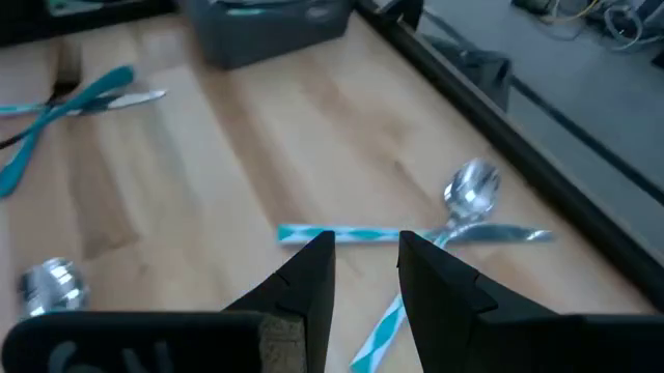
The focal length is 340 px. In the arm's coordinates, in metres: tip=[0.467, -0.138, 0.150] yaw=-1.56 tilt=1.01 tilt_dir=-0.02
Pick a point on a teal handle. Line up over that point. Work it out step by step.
Teal handle: at (118, 77)
Going straight down, the gripper lands at: (341, 345)
Error right in the image ≈ -0.223 m
Error up in the image ≈ 0.235 m
Image right, in the arm's axes = (cos(yaw), sin(yaw)) = (cos(-1.56), sin(-1.56)) = (0.011, -1.000)
Image up, in the arm's axes = (-sin(yaw), cos(yaw)) = (1.000, 0.011)
Move = error right × image right + error up × image up = -0.223 × (0.011, -1.000) + 0.235 × (1.000, 0.011) = (0.233, 0.226) m
New position = tip + move = (0.467, -0.138) + (0.233, 0.226) = (0.700, 0.088) m
Distance to move = √(0.233² + 0.226²) = 0.325 m
Lined up before moving (within 0.02 m)? 0.325 ≥ 0.02, so no
